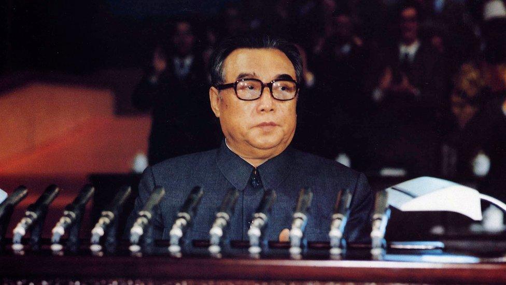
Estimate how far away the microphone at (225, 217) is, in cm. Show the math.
Edges: (230, 189), (218, 253)
Real span across the view ~ 12.1 cm
Apparent span = sqrt((230 - 218)**2 + (253 - 189)**2) = 65 px
Focal length ~ 1960 px
Depth = focal length * real span / apparent span = 1960 * 12.1 / 65 = 364.9 cm
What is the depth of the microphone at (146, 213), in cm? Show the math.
Edges: (153, 190), (138, 245)
Real span across the view ~ 10.5 cm
Apparent span = sqrt((153 - 138)**2 + (245 - 190)**2) = 57 px
Depth = focal length * real span / apparent span = 1960 * 10.5 / 57 = 361.1 cm
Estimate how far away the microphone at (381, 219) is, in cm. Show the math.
Edges: (384, 189), (375, 255)
Real span across the view ~ 12.3 cm
Apparent span = sqrt((384 - 375)**2 + (255 - 189)**2) = 67 px
Depth = focal length * real span / apparent span = 1960 * 12.3 / 67 = 359.8 cm
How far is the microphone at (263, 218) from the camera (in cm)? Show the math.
Edges: (266, 190), (255, 255)
Real span across the view ~ 12.1 cm
Apparent span = sqrt((266 - 255)**2 + (255 - 190)**2) = 66 px
Depth = focal length * real span / apparent span = 1960 * 12.1 / 66 = 359.3 cm
